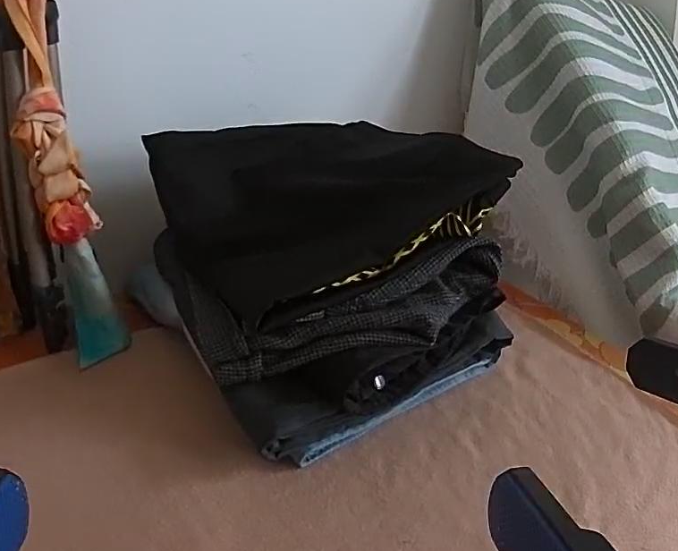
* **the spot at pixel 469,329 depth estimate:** 422 millimetres
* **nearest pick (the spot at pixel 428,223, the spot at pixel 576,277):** the spot at pixel 428,223
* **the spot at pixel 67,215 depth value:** 375 millimetres
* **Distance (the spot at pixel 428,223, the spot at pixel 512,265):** 323 millimetres
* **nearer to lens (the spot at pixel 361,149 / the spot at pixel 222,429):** the spot at pixel 222,429
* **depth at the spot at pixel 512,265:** 662 millimetres
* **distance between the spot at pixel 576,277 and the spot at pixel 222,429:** 457 millimetres
